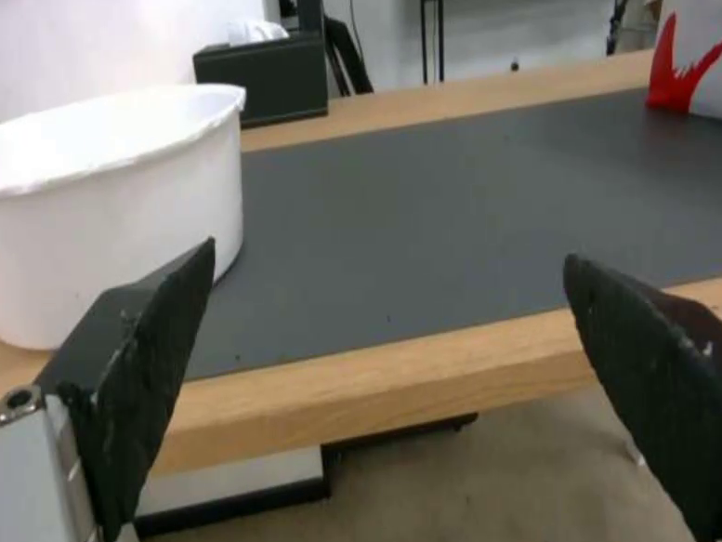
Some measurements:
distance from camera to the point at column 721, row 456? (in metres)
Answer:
Around 0.077 metres
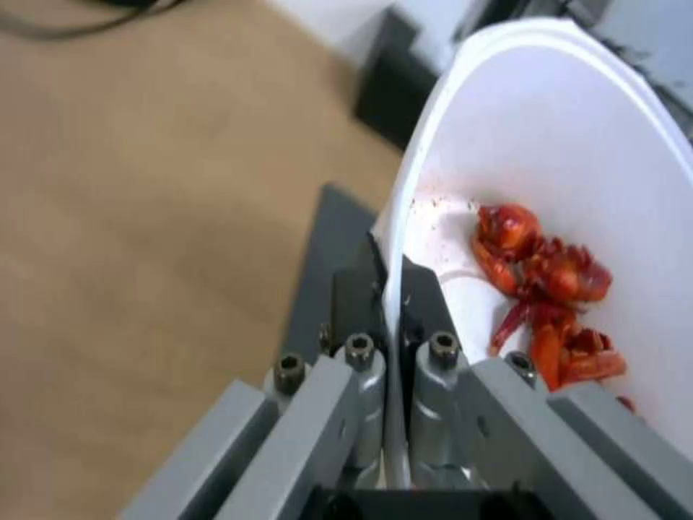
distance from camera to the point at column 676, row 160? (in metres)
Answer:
Around 0.197 metres
